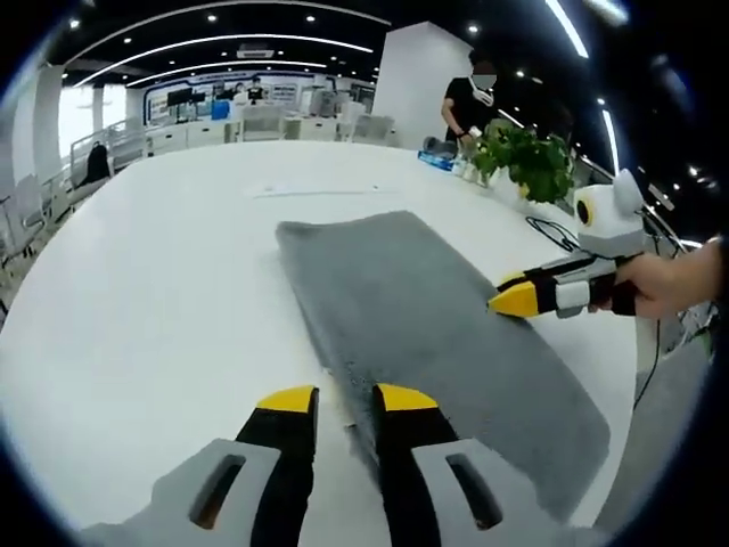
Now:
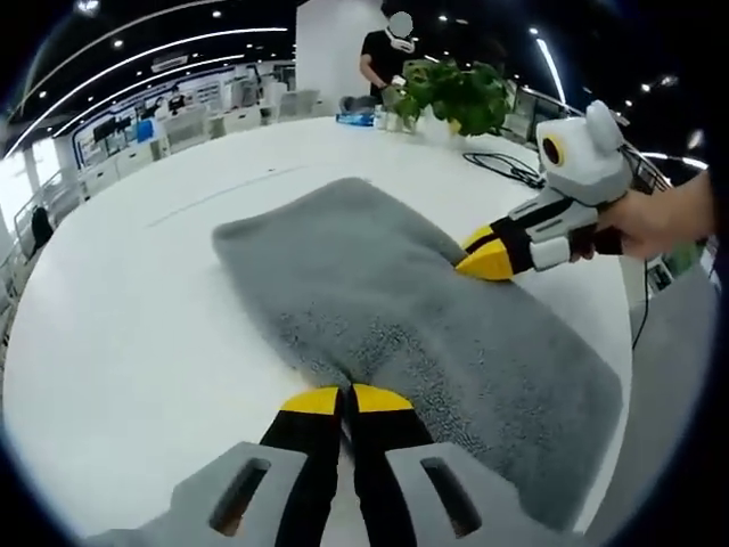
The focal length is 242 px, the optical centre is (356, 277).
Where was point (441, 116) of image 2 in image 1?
[514, 179]
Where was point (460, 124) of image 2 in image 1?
[529, 189]
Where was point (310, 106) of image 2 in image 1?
[384, 133]
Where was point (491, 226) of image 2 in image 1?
moved
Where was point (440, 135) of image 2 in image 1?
[509, 194]
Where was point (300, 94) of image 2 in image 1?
[375, 118]
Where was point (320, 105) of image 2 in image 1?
[393, 135]
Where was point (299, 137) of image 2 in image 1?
[388, 164]
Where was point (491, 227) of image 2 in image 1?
moved
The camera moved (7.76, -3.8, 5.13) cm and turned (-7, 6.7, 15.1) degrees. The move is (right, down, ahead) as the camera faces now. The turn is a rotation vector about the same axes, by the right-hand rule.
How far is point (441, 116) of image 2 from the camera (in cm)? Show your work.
In image 1: (514, 179)
Lens distortion: too large to triangulate
Depth ≈ 49.8 cm
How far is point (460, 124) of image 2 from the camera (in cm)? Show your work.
In image 1: (529, 189)
Lens distortion: too large to triangulate
Depth ≈ 50.1 cm
